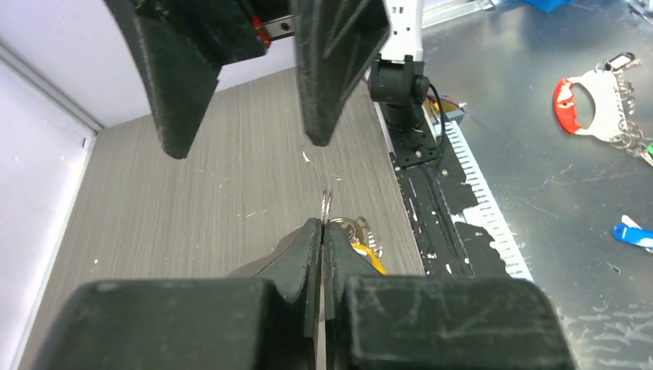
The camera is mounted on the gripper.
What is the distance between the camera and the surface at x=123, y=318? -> ~3.2 centimetres
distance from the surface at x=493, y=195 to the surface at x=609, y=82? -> ~28.5 centimetres
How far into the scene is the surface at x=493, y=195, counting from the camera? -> ~49.8 centimetres
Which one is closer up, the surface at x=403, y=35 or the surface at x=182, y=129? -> the surface at x=182, y=129
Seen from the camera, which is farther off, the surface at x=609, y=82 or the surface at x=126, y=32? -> the surface at x=609, y=82
